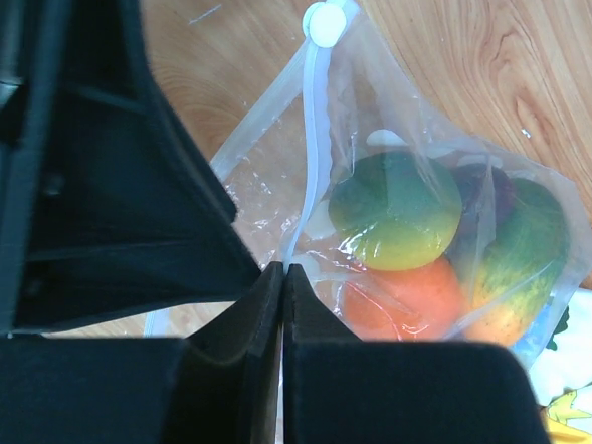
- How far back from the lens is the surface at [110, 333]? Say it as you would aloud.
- Twenty-seven centimetres
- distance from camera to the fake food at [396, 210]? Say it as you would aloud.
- Twenty-two centimetres
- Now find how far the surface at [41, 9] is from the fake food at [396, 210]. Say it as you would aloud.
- Nineteen centimetres
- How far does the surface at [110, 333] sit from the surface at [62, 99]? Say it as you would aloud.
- Twenty-two centimetres
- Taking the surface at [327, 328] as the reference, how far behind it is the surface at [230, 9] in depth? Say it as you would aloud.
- Fourteen centimetres
